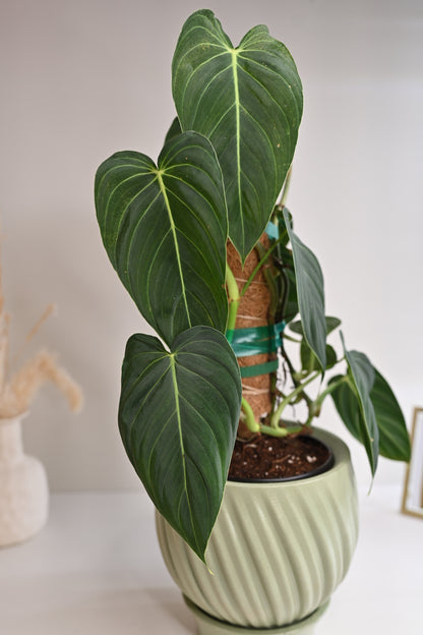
Prompt: the depth at the pale leaf midrib at (x=175, y=242) in cm?
Response: 74.5

Prompt: depth of the philodendron plant
In cm, please.
Response: 74.4

Prompt: Give me the range from the camera to the spot at pixel (x=245, y=216). In cm, please.
Response: 74.5

Prompt: Say the depth of the spot at pixel (x=209, y=268). In cm, please.
Response: 73.7

Prompt: What is the depth value of the spot at pixel (x=185, y=471) in cm?
Response: 71.3

Prompt: Depth estimate for the spot at pixel (x=262, y=348), please. In cm, please.
Response: 91.0

Prompt: Give me the direct distance from the pale leaf midrib at (x=175, y=242) to the philodendron plant at (x=201, y=283). In cm, please.
Response: 3.9

